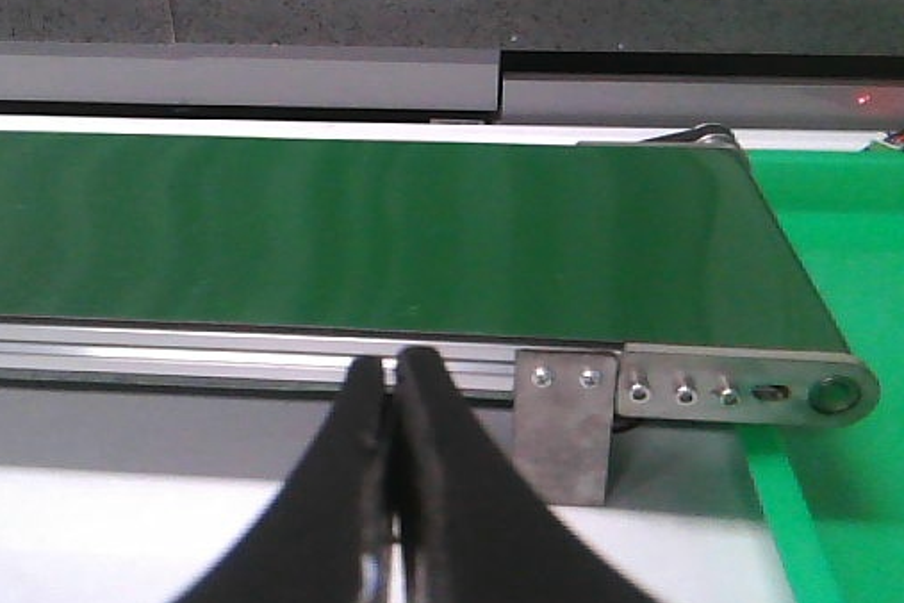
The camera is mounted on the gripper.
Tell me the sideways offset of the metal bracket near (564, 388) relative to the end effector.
right 5.6 centimetres
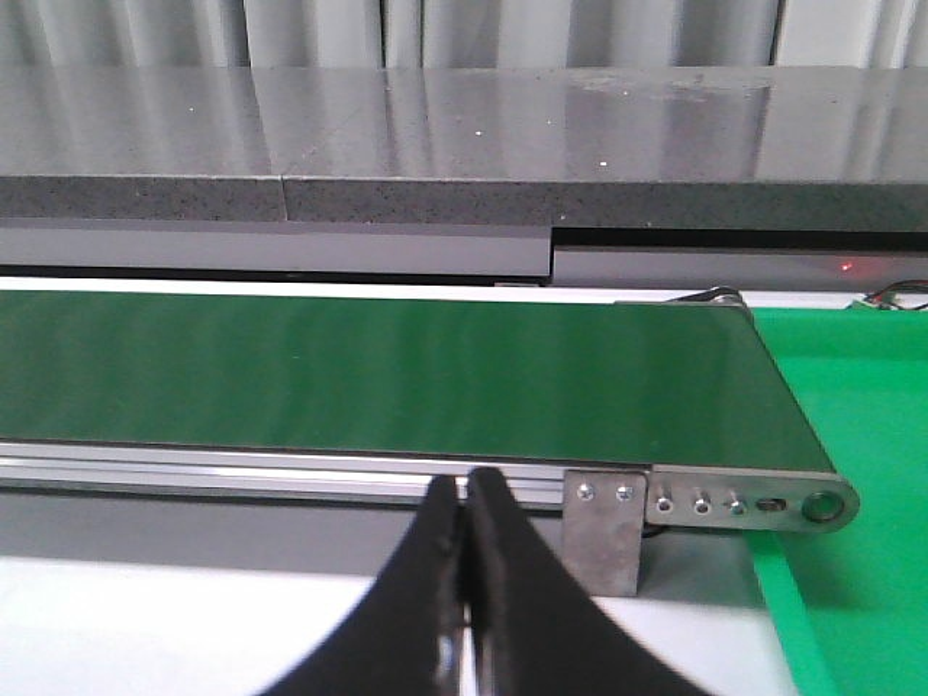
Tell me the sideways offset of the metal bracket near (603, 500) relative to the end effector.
right 5.6 centimetres
